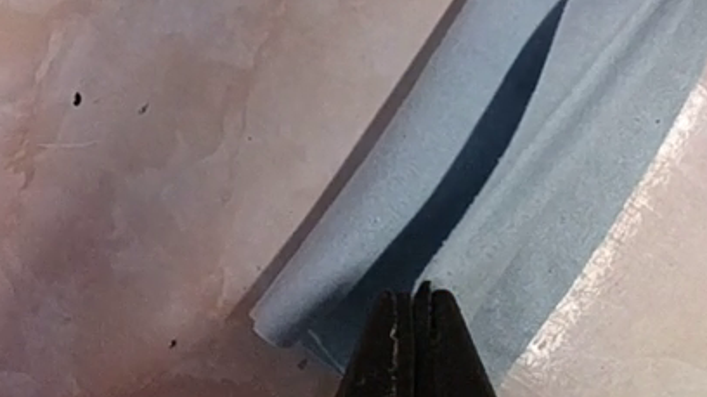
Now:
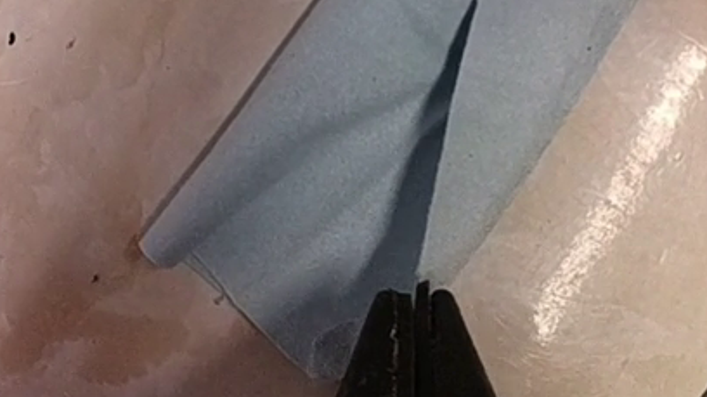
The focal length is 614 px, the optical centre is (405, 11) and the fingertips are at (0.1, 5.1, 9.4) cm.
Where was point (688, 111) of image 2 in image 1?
out of view
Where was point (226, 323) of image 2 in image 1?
[311, 384]
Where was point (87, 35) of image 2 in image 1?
[161, 101]
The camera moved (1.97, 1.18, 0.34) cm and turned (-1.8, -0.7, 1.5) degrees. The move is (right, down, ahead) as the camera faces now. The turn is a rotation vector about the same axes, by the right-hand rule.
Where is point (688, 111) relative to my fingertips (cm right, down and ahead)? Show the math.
In image 1: out of view, so can't triangulate
Estimated depth ≈ 12.2 cm
Right of the camera ≈ 6.1 cm
Down from the camera ≈ 2.2 cm
From the fingertips = (right, down, depth) − fingertips = (6.1, 2.2, 12.2) − (0.1, 5.1, 9.4) = (6.0, -2.9, 2.8) cm
Between the fingers? no
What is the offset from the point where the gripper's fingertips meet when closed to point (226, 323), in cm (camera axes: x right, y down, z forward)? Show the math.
In image 1: (311, 384)
Lens distortion: too large to triangulate
Estimated depth ≈ 10.9 cm
Right of the camera ≈ -3.6 cm
Down from the camera ≈ 6.3 cm
From the fingertips = (right, down, depth) − fingertips = (-3.6, 6.3, 10.9) − (0.1, 5.1, 9.4) = (-3.7, 1.2, 1.5) cm
Between the fingers? maybe
